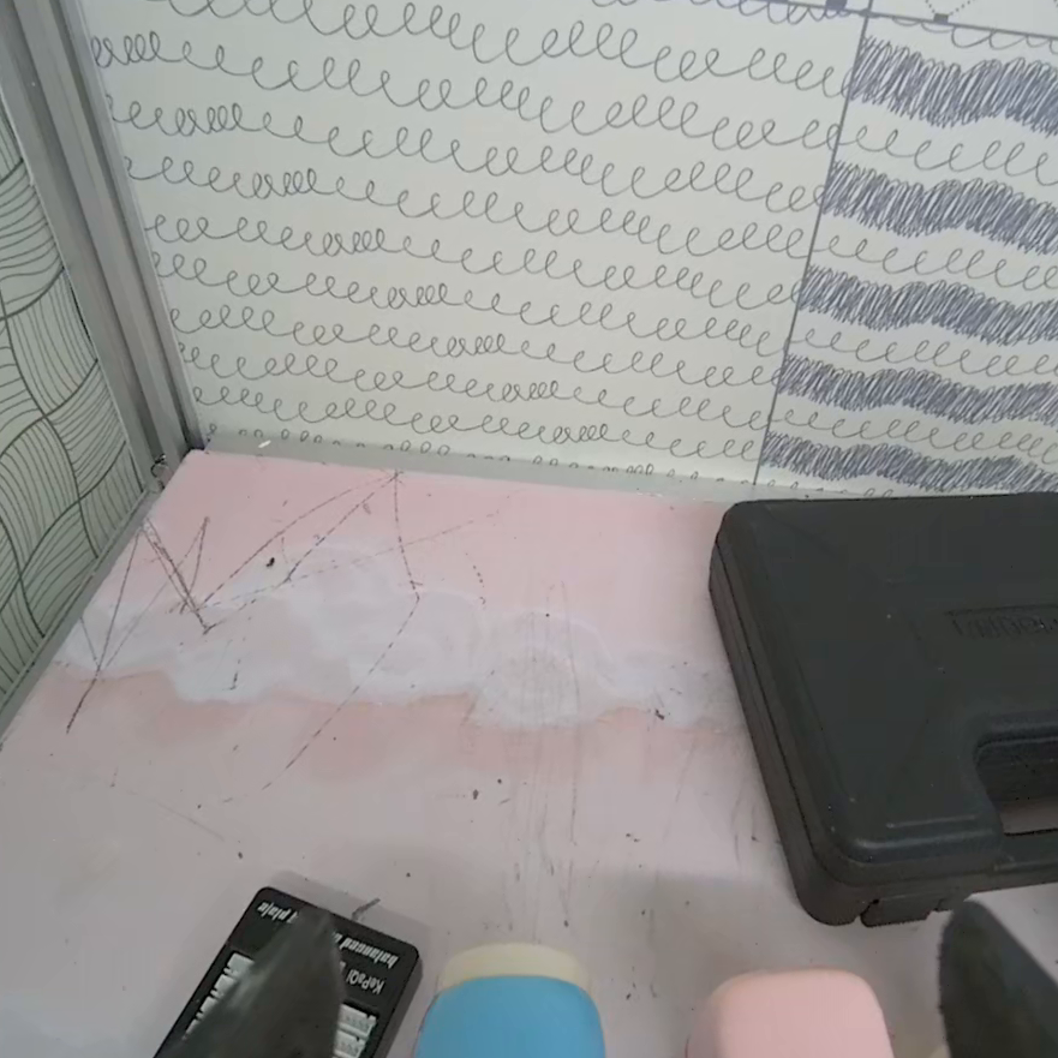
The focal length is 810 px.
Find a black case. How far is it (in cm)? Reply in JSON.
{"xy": [980, 662], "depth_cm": 36.1}
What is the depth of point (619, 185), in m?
0.445
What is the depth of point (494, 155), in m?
0.436
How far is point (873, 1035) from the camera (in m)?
0.238
